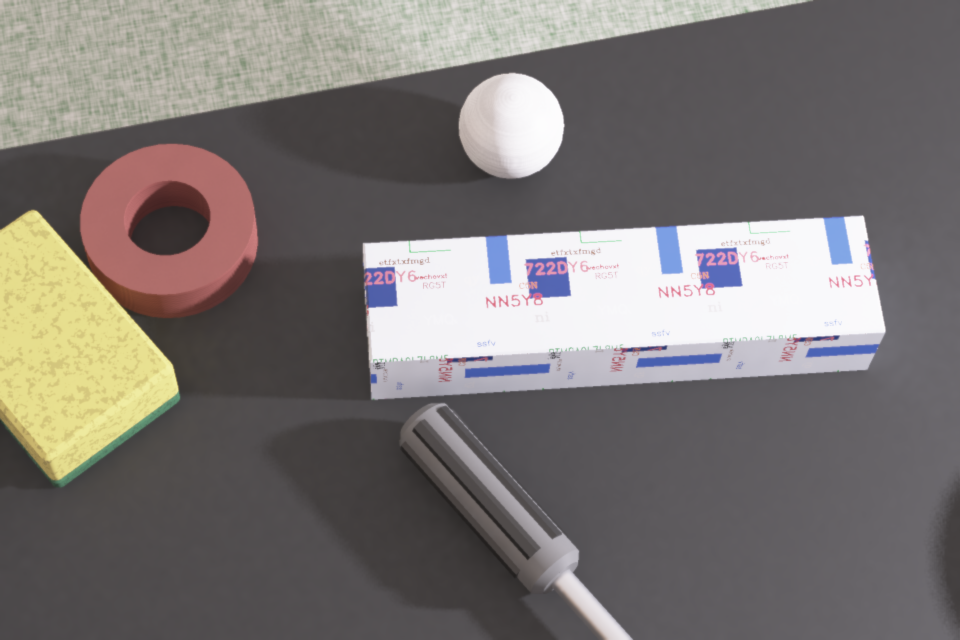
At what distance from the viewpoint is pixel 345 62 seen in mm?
1897

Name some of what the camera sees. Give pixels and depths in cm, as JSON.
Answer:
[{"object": "ball", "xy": [511, 126], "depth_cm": 74.2}, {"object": "screwdriver", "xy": [500, 511], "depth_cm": 68.7}]

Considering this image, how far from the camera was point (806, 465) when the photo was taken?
0.724 meters

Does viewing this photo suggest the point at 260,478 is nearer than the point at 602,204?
Yes

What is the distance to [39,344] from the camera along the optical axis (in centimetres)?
70.5

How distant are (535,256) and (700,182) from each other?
91 millimetres

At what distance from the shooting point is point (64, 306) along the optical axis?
0.712 m

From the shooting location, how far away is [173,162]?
75.0 cm

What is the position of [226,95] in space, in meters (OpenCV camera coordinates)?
(-0.239, -0.211, 1.876)

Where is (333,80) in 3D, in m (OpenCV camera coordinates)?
(-0.139, -0.227, 1.887)

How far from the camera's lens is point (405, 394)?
72.7 cm

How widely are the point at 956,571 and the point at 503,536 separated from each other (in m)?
0.163

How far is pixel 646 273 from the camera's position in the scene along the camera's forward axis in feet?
2.361

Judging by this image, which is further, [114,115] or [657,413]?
[114,115]

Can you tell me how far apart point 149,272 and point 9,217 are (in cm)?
6.9

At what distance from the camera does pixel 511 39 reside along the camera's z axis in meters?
1.915

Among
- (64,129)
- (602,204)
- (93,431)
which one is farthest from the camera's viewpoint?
(64,129)

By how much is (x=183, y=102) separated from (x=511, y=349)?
1.221m
